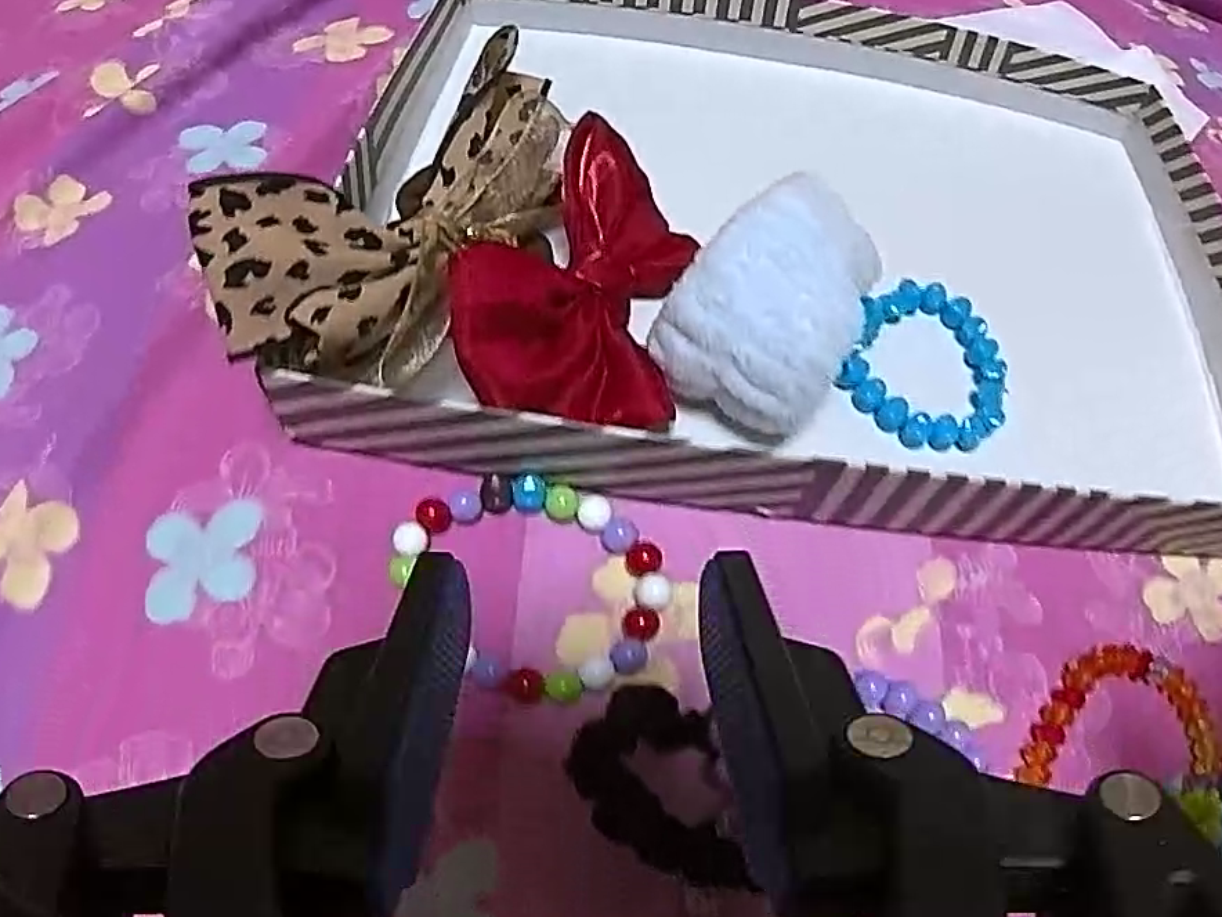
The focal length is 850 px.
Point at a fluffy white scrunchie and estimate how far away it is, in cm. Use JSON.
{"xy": [752, 332], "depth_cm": 21.9}
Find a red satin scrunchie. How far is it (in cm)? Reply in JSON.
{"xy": [537, 332], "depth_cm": 23.2}
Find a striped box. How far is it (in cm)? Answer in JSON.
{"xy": [368, 419], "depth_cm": 22.0}
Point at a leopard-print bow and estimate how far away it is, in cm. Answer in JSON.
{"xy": [314, 288], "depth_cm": 21.2}
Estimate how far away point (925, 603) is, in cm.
21.9
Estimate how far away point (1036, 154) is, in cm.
33.9
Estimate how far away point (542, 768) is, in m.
0.190
